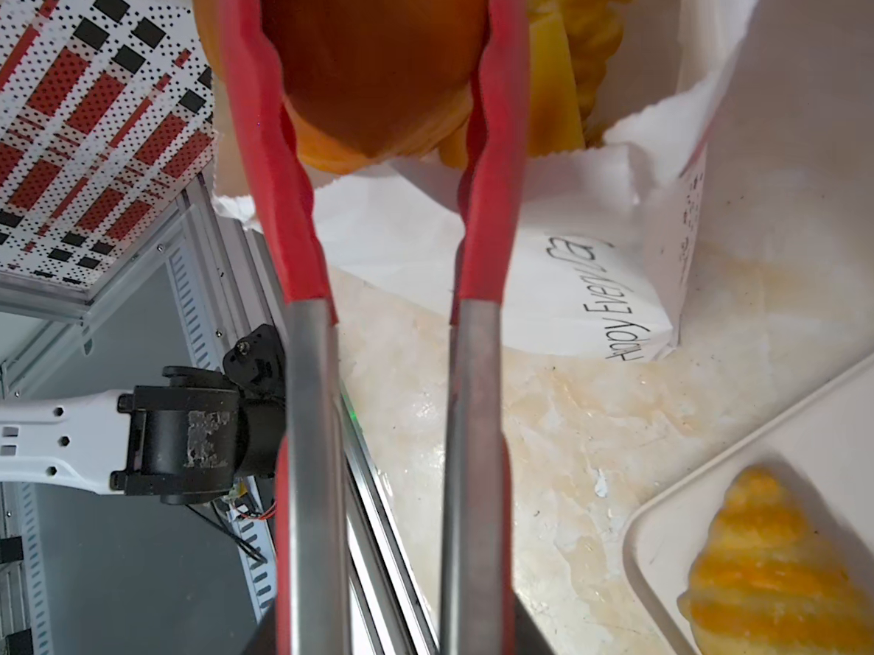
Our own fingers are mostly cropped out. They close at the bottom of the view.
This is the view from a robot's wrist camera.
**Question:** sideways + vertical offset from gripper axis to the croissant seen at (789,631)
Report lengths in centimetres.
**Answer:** 18.4 centimetres to the right, 12.7 centimetres down

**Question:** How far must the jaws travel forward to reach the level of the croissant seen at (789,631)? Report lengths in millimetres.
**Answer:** 88 millimetres

